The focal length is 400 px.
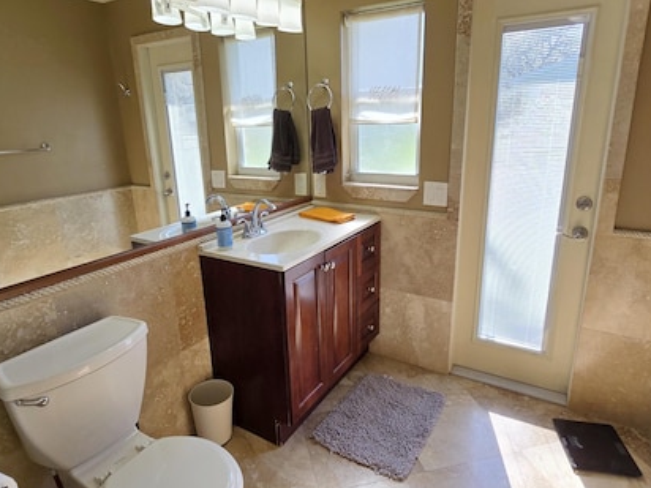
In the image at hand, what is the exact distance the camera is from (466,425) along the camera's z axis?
6.60ft

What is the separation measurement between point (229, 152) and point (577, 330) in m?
1.96

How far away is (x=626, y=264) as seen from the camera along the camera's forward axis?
1.81m

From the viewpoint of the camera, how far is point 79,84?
1.32 m

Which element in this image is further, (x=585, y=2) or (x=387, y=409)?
(x=387, y=409)

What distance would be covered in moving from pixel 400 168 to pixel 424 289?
2.29ft

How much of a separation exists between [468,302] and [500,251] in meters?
0.34

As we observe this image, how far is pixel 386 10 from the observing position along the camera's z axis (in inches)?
80.0

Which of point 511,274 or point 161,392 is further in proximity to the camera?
point 511,274

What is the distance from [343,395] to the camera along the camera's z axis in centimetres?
222

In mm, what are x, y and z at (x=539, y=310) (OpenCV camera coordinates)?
(1111, 341, 2117)

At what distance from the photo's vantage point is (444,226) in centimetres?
215

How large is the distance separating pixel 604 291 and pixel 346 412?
1.36 metres

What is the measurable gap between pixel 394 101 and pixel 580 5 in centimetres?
88

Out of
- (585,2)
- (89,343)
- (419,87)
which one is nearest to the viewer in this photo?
(89,343)

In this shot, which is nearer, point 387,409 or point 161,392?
point 161,392

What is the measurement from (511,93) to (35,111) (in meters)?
1.91

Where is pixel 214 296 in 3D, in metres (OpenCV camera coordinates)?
(-0.50, 0.23, 1.81)

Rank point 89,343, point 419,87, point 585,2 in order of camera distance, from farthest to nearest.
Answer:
point 419,87 > point 585,2 > point 89,343

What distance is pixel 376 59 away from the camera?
2121 mm

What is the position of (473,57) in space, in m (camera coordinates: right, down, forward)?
(0.70, -0.89, 1.89)

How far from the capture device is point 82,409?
1196mm

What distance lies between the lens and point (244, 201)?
2.13 metres
